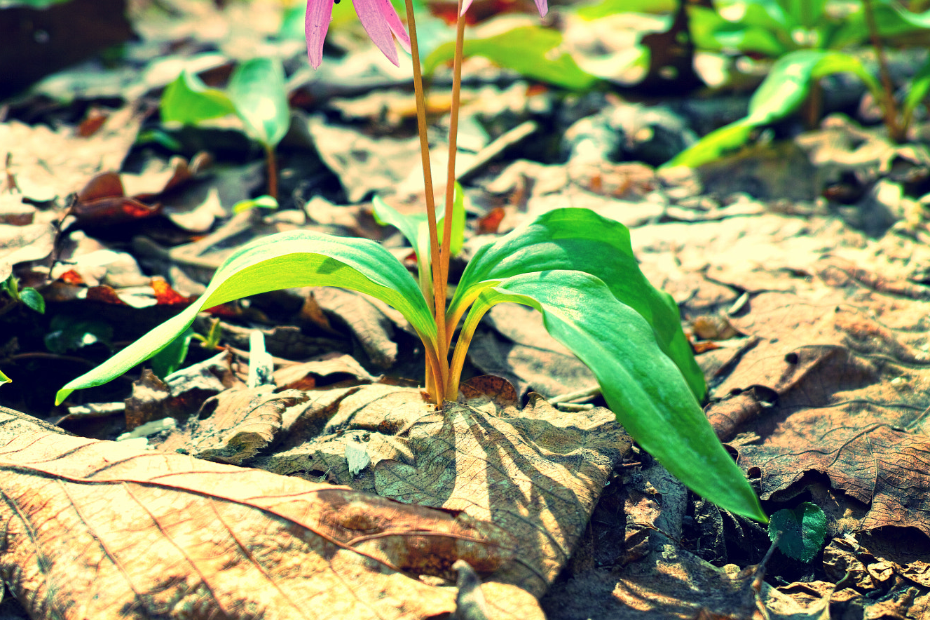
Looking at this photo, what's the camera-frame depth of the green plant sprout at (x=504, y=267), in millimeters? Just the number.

331

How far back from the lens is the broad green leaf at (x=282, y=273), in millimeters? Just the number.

320

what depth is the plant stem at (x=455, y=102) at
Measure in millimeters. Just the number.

329

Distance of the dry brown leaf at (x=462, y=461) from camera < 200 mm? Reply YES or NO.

NO

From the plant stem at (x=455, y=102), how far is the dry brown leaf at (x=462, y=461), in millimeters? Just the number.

98

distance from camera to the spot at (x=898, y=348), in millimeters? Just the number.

382

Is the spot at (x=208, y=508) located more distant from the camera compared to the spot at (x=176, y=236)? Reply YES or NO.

NO

